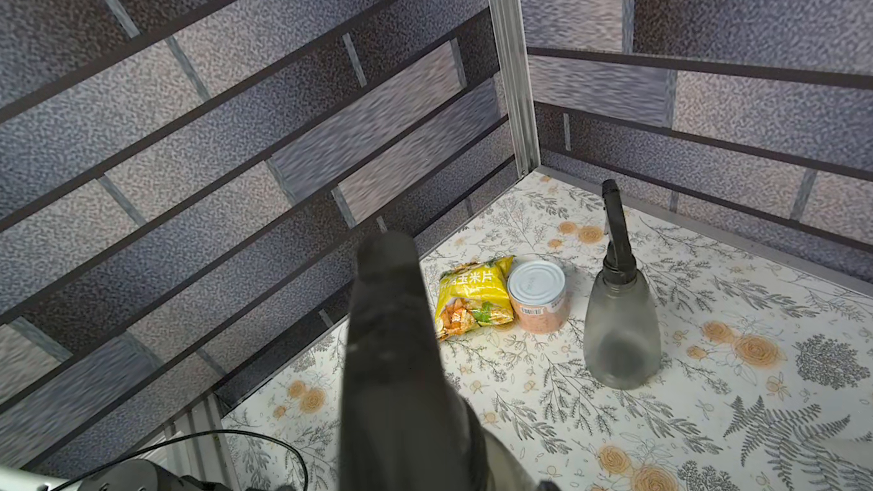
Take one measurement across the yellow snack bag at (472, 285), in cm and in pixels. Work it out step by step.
True span ≈ 9.5 cm
Opposite edges: (466, 263), (483, 325)
Span in pixels = sqrt((483 - 466)^2 + (325 - 263)^2) = 64 px
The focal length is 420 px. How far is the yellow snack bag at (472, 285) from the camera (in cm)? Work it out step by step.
Distance = focal length * true span / span in pixels = 420 * 9.5 / 64 = 62.3 cm
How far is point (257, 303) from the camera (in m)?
0.676
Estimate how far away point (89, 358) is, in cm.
56.8
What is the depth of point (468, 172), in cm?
82.3
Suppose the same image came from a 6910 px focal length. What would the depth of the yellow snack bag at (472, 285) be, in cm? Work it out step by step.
Distance = focal length * true span / span in pixels = 6910 * 9.5 / 64 = 1025.7 cm
